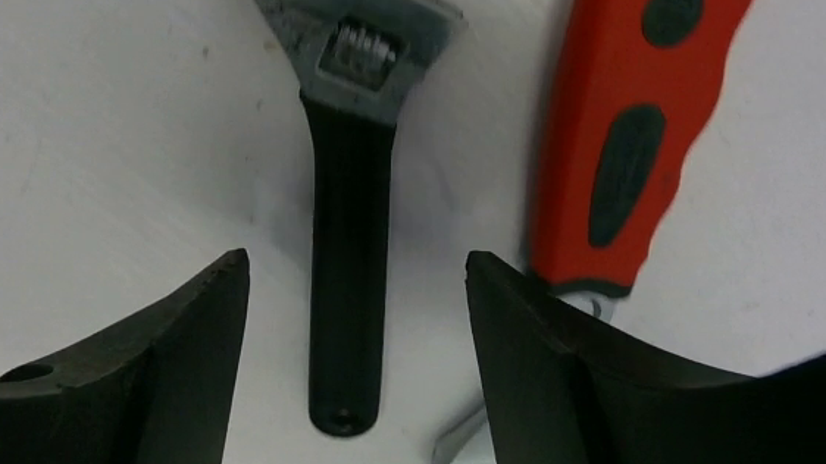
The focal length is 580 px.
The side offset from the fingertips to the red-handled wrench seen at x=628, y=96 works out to 6.0 cm to the right.
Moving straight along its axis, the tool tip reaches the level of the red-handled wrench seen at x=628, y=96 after 1.4 cm.
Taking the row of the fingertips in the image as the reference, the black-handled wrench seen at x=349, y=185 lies above it.
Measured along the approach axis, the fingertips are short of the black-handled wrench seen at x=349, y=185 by 1.3 cm.
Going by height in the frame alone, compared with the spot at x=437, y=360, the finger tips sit higher.
